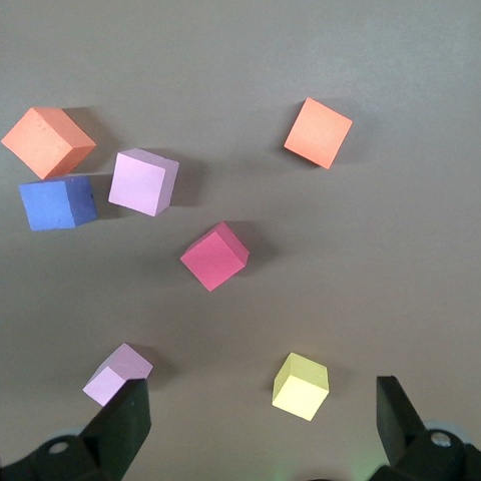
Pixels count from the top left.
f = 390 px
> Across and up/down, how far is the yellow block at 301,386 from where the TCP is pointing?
right 3.2 centimeters and down 19.3 centimeters
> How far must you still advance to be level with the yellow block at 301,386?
about 37.5 centimeters
